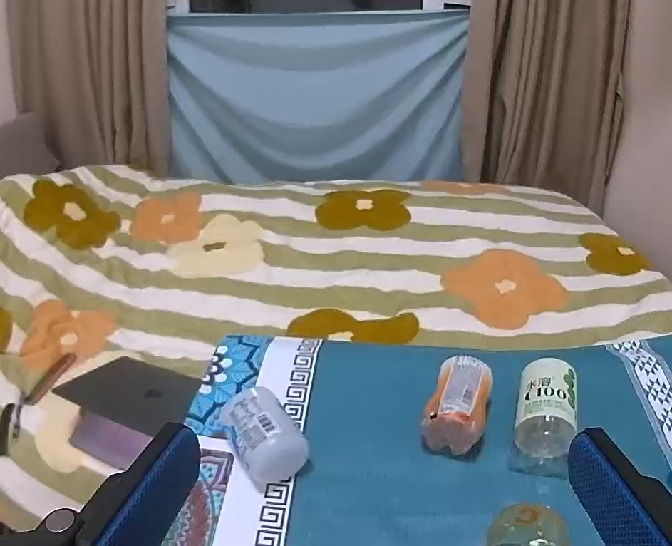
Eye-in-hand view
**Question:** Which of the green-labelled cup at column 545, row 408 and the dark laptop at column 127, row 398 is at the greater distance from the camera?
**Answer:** the dark laptop

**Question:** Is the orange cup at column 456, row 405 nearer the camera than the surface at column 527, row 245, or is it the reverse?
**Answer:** the orange cup at column 456, row 405

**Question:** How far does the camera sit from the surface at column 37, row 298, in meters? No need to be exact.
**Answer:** around 0.86 meters

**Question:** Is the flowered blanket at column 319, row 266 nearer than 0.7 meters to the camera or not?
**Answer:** no

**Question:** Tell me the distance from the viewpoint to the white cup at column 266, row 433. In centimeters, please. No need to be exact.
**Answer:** around 35 centimeters

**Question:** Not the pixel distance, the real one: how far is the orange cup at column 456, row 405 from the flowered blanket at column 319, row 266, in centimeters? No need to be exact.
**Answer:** around 67 centimeters

